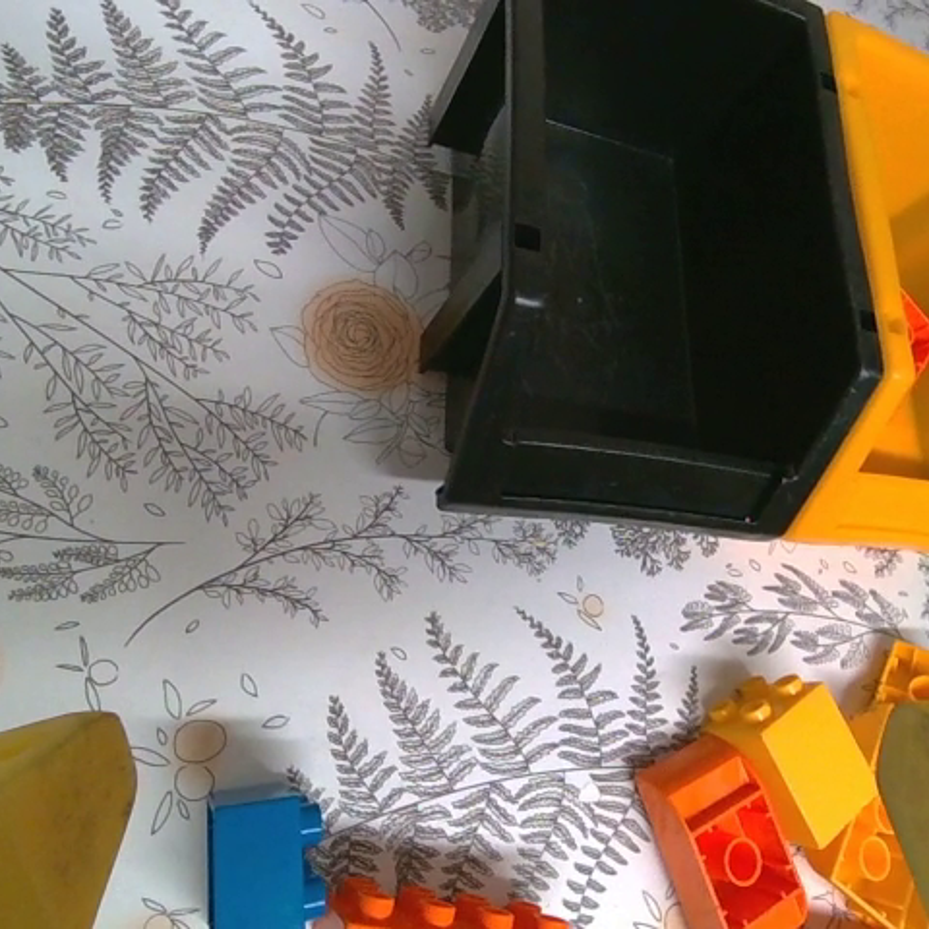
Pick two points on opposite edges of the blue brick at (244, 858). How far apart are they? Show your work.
True size ≈ 2.2 cm
Edges: (208, 858), (308, 858)
Apparent size = 308 - 208 = 100 px
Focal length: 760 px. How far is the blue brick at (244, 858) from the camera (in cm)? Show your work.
Distance from the camera = focal length × true size / apparent size = 760 × 2.2 / 100 = 16.7 cm
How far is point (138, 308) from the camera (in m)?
0.22
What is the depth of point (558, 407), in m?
0.26
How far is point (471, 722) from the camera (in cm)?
22.5
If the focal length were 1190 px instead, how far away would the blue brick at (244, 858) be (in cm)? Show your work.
Distance from the camera = focal length × true size / apparent size = 1190 × 2.2 / 100 = 26.2 cm
